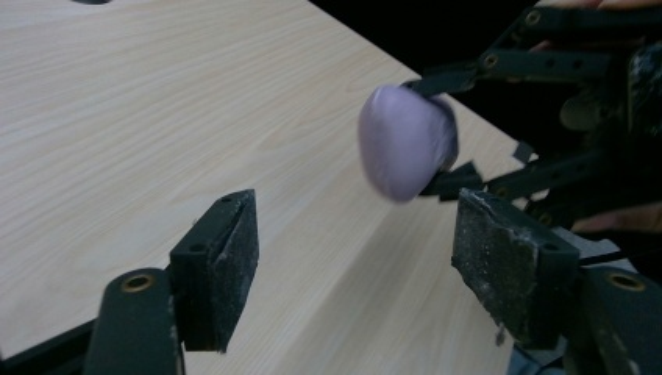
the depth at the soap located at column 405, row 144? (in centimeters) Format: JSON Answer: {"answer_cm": 14.8}
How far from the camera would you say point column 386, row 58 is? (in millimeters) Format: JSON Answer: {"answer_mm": 471}
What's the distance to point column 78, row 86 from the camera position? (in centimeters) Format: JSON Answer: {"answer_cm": 27.4}
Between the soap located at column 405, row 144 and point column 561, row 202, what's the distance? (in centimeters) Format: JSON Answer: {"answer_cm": 8.1}
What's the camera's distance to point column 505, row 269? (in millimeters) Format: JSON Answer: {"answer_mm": 75}
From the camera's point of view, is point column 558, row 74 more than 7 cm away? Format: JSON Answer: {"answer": true}
